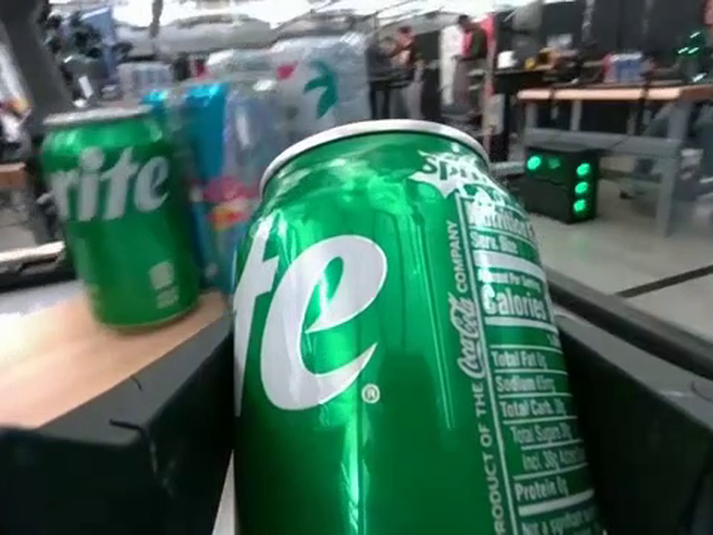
[INFO] point column 499, row 454 camera distance: 7.0 cm
[INFO] larger camera distance point column 259, row 280 or point column 655, row 165: Point column 655, row 165
[INFO] point column 364, row 318 camera range: 7.5 cm
[INFO] closest between point column 340, row 75 and point column 502, row 299: Point column 502, row 299
[INFO] point column 502, row 299 / point column 364, row 318 distance: 2.4 cm
